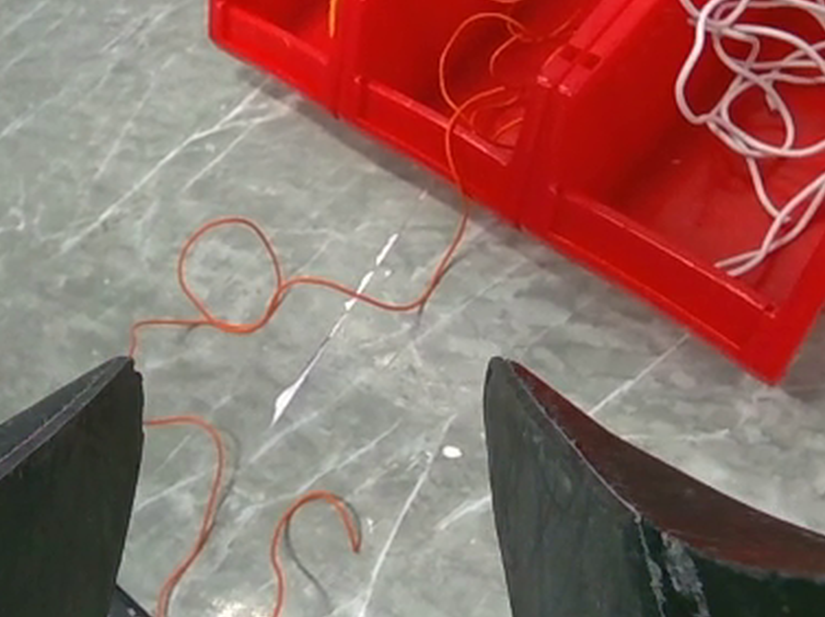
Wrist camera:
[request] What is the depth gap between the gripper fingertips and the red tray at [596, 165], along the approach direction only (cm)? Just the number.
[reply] 18.7
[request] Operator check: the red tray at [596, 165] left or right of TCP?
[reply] right
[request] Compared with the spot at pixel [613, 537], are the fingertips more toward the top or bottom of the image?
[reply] top
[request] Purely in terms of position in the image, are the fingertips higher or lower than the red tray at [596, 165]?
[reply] lower
